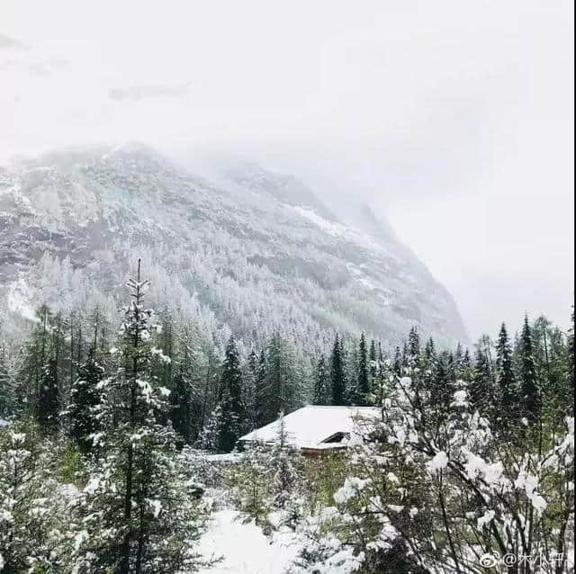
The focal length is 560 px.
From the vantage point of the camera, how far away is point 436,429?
5398 mm

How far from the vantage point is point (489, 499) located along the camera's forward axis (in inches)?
223

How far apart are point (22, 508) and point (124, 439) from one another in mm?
5010

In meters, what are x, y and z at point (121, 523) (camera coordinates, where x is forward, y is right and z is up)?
(13.80, -4.07, -5.79)

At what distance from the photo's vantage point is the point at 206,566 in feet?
48.2

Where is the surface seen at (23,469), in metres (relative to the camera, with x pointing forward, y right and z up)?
(17.84, -8.38, -5.78)

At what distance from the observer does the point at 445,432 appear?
17.6 ft

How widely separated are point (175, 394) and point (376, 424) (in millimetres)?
53112

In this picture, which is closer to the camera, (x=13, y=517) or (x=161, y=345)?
(x=13, y=517)

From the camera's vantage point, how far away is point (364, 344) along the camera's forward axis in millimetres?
71312

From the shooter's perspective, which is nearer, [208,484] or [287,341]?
[208,484]

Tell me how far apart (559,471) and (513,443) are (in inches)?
54.1

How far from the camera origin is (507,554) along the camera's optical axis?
5094 millimetres

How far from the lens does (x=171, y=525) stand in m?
14.4

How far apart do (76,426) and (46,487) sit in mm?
26780

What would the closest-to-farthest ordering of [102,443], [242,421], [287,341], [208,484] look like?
[102,443] → [208,484] → [242,421] → [287,341]

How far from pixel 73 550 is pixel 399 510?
10796mm

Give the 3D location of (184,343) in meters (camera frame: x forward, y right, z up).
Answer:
(69.88, -12.91, -6.99)

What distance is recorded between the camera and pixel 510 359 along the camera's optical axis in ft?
156

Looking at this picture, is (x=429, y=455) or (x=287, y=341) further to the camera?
(x=287, y=341)

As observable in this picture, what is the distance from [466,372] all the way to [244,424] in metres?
53.6

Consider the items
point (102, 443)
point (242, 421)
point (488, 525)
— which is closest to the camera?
point (488, 525)

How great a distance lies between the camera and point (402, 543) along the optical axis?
21.0 ft
